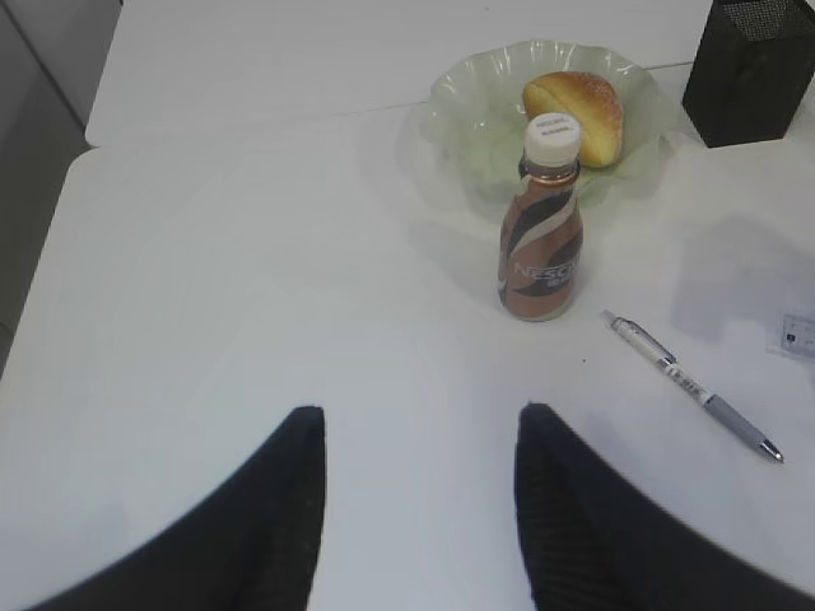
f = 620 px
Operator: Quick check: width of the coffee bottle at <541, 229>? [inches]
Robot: 1.9 inches.
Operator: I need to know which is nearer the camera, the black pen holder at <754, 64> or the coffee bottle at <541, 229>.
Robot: The coffee bottle.
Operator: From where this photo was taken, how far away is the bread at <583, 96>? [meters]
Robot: 0.544 meters.
